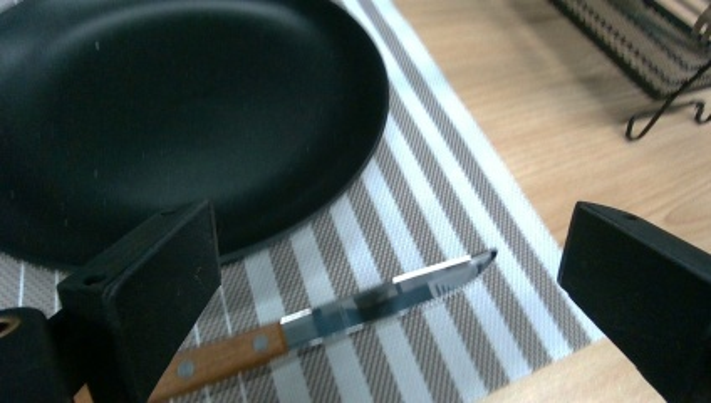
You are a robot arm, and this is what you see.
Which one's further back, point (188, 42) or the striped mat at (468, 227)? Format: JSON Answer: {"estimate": "point (188, 42)"}
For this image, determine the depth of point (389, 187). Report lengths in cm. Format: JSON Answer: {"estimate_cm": 19.4}
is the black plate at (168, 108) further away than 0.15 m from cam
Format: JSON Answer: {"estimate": true}
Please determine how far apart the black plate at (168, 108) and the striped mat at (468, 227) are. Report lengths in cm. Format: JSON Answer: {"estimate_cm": 17.3}
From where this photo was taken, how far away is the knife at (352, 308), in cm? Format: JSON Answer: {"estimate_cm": 15.6}
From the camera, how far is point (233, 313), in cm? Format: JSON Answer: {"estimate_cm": 15.4}
